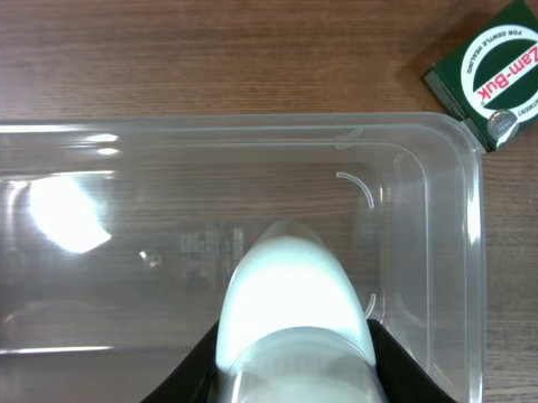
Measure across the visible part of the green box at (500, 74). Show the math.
True size ~ 5.8 cm
Edges: (472, 38), (535, 119)
Apparent size = sqrt((535 - 472)**2 + (119 - 38)**2) = 103 px
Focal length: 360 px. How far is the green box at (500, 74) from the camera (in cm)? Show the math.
Distance from the camera = focal length * true size / apparent size = 360 * 5.8 / 103 = 20.3 cm
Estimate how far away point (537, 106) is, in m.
0.206
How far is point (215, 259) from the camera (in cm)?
22.6
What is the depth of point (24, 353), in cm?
22.4
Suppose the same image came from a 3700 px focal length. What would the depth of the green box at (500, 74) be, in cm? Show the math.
Distance from the camera = focal length * true size / apparent size = 3700 * 5.8 / 103 = 208.3 cm
